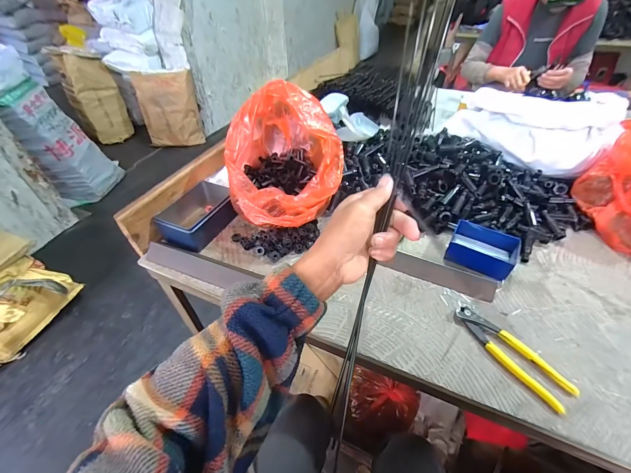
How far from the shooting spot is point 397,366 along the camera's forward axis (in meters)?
0.41

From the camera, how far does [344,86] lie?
105.6 centimetres

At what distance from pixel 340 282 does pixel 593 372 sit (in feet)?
1.39

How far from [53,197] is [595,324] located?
8.643 feet

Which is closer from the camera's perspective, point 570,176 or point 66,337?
point 570,176

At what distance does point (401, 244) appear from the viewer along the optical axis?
23.70 inches

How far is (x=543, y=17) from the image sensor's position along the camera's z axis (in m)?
1.30

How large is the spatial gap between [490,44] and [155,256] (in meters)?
1.81

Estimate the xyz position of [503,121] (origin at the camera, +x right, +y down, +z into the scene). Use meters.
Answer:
(0.474, -0.291, 0.736)

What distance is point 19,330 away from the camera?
1.35m

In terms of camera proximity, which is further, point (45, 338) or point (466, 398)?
point (45, 338)

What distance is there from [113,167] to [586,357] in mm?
2873

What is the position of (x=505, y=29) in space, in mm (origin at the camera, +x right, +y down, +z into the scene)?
(907, -987, 1391)

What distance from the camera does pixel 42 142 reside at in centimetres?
182.7

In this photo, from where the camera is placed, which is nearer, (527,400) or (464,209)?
(527,400)

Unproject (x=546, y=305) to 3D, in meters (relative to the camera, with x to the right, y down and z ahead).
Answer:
(0.392, 0.116, 0.495)

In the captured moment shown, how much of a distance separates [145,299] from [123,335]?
0.20m

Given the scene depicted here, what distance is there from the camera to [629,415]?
1.224ft

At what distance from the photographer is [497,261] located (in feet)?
1.71

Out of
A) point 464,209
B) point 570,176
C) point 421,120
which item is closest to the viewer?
point 464,209

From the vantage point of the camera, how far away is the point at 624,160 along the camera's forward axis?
587 millimetres

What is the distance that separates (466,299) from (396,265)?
0.13 meters

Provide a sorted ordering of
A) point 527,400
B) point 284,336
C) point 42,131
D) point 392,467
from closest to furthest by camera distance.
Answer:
1. point 284,336
2. point 527,400
3. point 392,467
4. point 42,131
